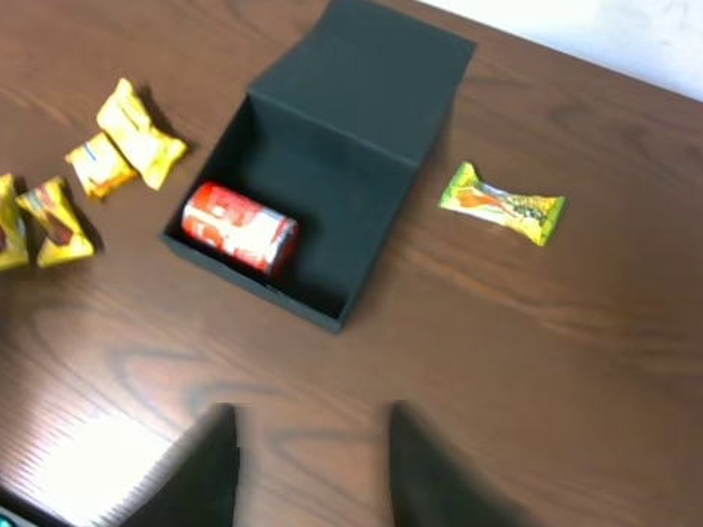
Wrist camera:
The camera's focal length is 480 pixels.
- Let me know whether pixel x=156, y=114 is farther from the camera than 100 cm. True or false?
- False.
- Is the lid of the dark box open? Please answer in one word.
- Yes
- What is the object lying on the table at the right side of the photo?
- It is a small wrapped item in a yellow and green wrapper.
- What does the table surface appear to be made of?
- Brown wood
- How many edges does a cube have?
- Twelve edges
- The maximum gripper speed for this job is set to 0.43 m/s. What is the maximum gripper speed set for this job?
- 0.43 m/s
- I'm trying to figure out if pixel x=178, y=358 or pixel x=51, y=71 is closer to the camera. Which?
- Pixel x=178, y=358.
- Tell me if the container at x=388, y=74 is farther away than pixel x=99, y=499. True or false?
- True.
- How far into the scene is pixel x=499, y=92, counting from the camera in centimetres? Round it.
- 62 cm.
